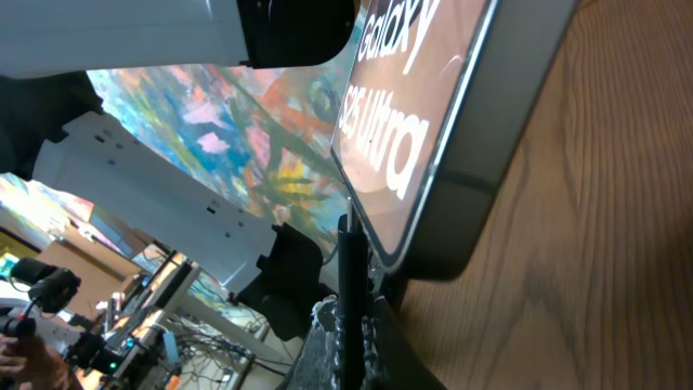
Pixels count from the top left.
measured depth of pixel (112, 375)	1123mm
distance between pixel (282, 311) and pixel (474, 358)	177mm
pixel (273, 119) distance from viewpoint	1064mm
